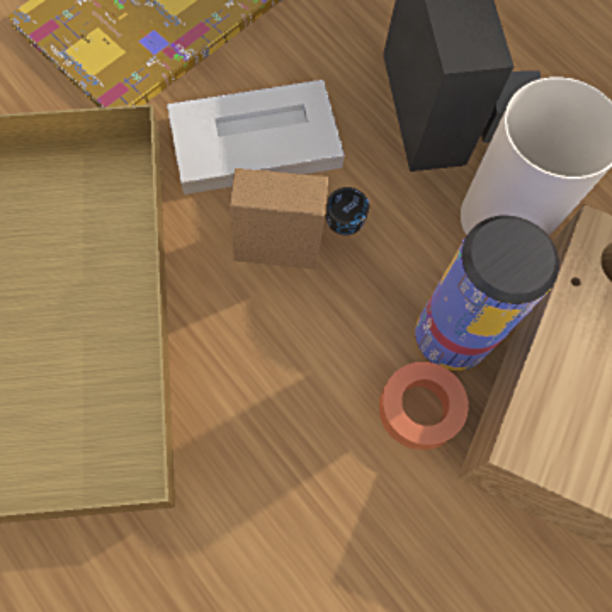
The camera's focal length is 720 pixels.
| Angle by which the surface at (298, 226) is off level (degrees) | 90 degrees |
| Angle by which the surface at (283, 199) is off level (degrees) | 0 degrees |
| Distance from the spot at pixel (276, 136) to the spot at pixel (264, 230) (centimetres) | 10.6 cm |
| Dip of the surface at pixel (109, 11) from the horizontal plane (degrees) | 0 degrees |
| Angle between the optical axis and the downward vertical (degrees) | 22 degrees |
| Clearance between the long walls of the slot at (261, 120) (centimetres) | 1.7 cm |
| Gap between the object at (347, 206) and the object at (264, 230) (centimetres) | 0.9 cm |
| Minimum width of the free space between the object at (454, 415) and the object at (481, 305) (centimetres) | 0.4 cm |
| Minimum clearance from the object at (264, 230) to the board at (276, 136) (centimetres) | 3.6 cm |
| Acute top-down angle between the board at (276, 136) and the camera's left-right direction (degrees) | 12 degrees |
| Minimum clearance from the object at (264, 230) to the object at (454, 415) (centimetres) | 9.8 cm |
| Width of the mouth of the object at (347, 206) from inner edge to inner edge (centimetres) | 2.7 cm |
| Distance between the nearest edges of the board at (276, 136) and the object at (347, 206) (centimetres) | 2.8 cm |
